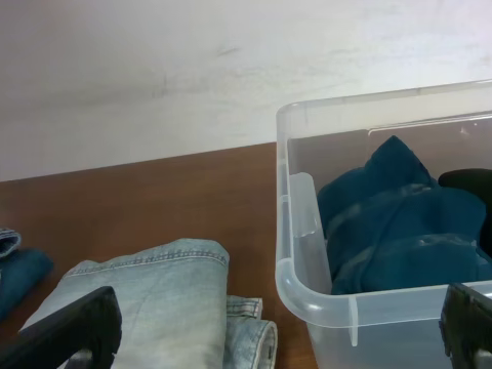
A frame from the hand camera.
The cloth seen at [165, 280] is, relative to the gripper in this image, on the left.
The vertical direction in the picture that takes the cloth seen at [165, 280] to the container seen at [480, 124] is up.
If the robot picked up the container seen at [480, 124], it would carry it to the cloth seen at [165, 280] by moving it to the left in the frame.
